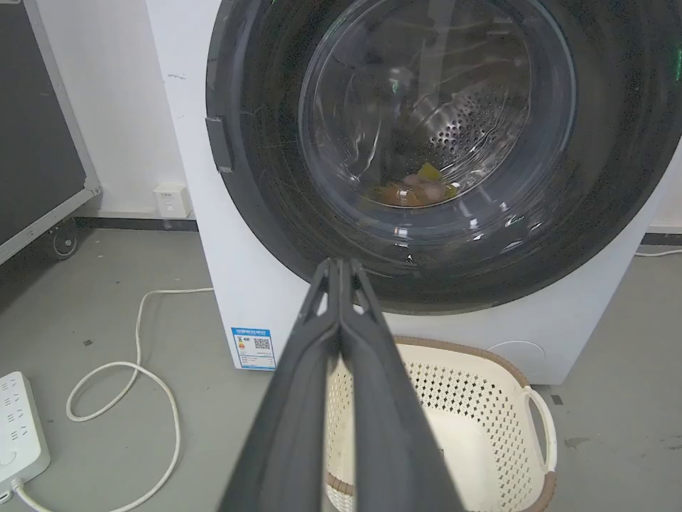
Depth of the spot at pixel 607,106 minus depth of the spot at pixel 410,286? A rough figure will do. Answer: around -5 inches
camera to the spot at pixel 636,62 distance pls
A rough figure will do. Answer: around 12 inches
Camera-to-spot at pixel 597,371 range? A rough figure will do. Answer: around 27 inches
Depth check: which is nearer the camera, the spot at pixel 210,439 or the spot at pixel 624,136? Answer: the spot at pixel 624,136
